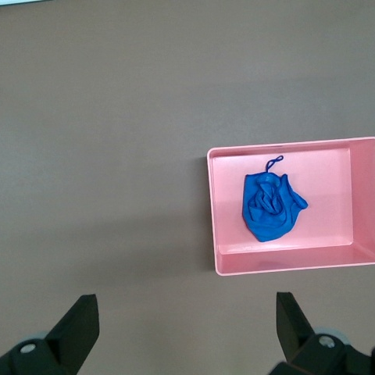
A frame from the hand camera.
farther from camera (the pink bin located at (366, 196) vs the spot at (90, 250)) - The spot at (90, 250).
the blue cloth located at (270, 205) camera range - 0.61 metres.
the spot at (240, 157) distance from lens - 0.64 metres.
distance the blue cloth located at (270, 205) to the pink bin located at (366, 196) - 0.19 metres.
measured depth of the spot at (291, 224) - 0.62 metres.
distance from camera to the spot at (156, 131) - 0.65 metres.
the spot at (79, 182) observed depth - 0.67 metres.
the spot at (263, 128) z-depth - 0.64 metres.
